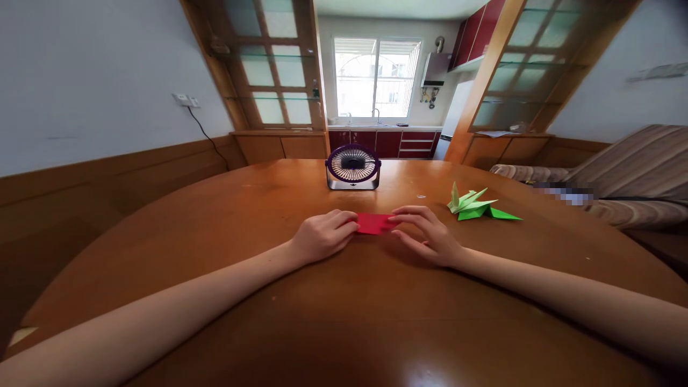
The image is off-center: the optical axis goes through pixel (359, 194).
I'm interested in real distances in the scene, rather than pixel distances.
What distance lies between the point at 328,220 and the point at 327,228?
1.6 cm

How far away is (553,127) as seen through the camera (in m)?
1.755

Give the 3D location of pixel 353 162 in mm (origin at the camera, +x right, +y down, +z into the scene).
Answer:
(-19, -127, 509)

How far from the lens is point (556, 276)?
21.1 centimetres

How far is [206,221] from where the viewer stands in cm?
36.8

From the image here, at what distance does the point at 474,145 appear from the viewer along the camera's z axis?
1.737 metres

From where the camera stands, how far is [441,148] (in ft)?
8.677

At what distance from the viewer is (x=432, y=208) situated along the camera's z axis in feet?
1.450

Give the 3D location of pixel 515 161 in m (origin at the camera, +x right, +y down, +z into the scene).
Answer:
(1.770, -0.496, 1.947)

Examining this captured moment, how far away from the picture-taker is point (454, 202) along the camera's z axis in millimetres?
414

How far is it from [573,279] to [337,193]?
0.473m

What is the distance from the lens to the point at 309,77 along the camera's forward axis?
1.530 meters

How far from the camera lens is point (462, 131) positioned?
1821 millimetres

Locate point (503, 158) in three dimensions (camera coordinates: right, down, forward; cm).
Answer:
(157.3, -52.4, 187.0)

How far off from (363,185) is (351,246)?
0.956 feet
